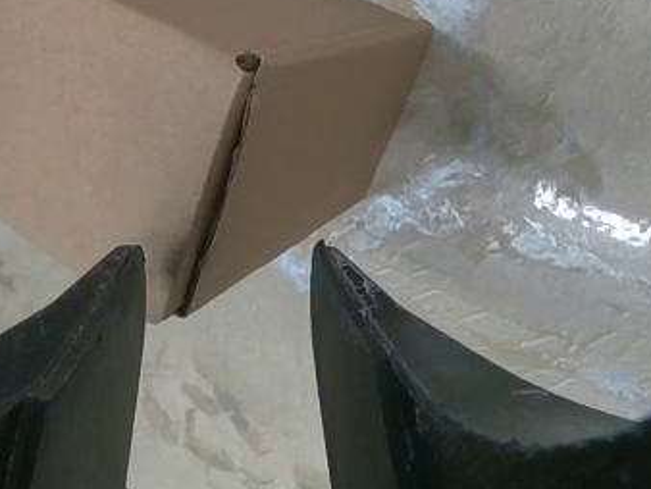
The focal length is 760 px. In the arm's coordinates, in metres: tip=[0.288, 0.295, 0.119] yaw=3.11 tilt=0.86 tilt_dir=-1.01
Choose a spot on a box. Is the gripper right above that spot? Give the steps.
Box: at (128, 79)
Where the gripper would land: (411, 170)
Offset right in the image ≈ -0.023 m
Offset up in the image ≈ 0.034 m
Image right, in the arm's axes = (cos(yaw), sin(yaw)) = (cos(3.11), sin(3.11)) = (-1.000, 0.032)
Image up, in the arm's axes = (-sin(yaw), cos(yaw)) = (-0.032, -1.000)
Move = offset right × image right + offset up × image up = -0.023 × (-1.000, 0.032) + 0.034 × (-0.032, -1.000) = (0.022, -0.035) m
Goal = tip + move = (0.288, 0.295) + (0.022, -0.035) = (0.310, 0.260) m
Distance to move = √(0.022² + (-0.035)²) = 0.041 m
Lined up (within 0.02 m)? 0.041 ≥ 0.02, so no
